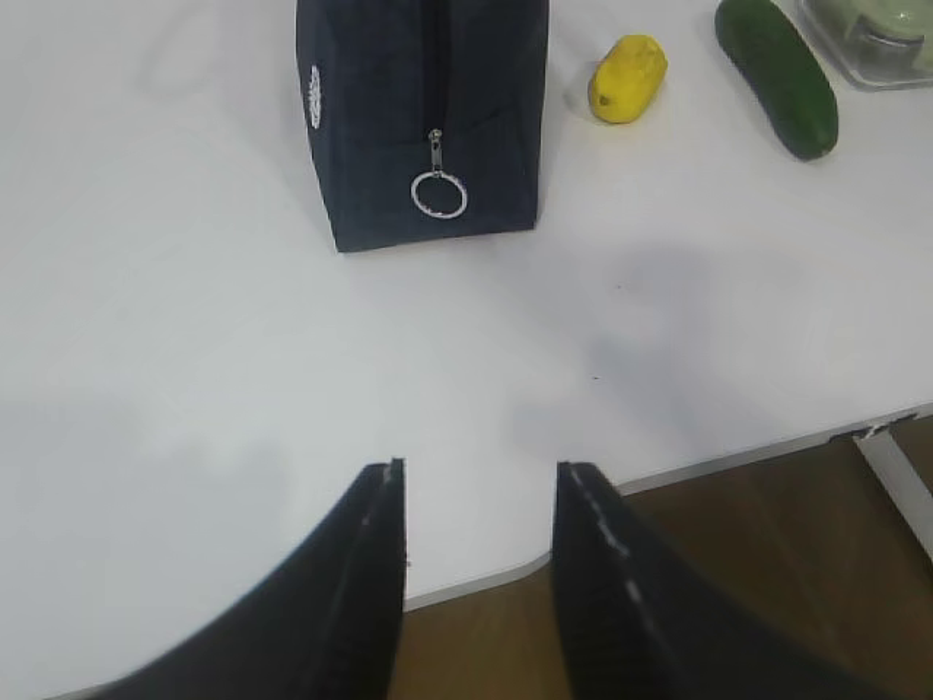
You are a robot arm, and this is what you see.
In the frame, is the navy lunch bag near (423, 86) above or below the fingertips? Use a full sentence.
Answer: The navy lunch bag near (423, 86) appears above the fingertips in the frame.
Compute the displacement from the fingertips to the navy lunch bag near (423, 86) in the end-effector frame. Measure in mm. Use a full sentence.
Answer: Seen from the gripper's frame, the fingertips reach the navy lunch bag by moving 24 mm left, 57 mm up and 250 mm forward.
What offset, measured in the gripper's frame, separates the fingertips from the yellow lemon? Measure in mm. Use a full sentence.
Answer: For the tool tip to get to the yellow lemon, move it 101 mm right, 55 mm up and 395 mm forward.
